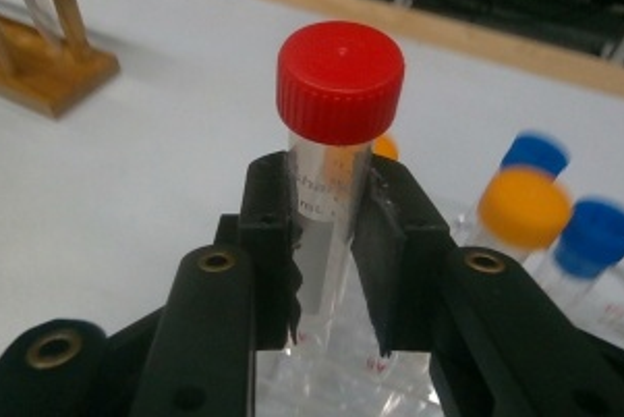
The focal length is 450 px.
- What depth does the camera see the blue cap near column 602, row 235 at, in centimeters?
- 11.5 cm.
